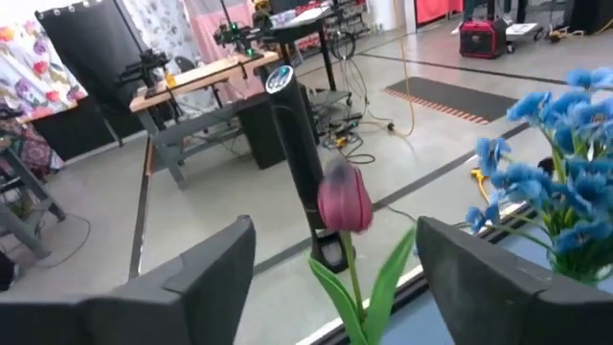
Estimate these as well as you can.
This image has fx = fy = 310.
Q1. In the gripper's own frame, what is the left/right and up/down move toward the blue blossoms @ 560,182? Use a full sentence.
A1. Aligning the claw with the blue blossoms @ 560,182 in the tool frame takes 0.182 m to the right and 0.030 m down.

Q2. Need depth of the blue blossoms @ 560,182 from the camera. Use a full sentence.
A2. In camera coordinates, the blue blossoms @ 560,182 have a depth of 0.235 m.

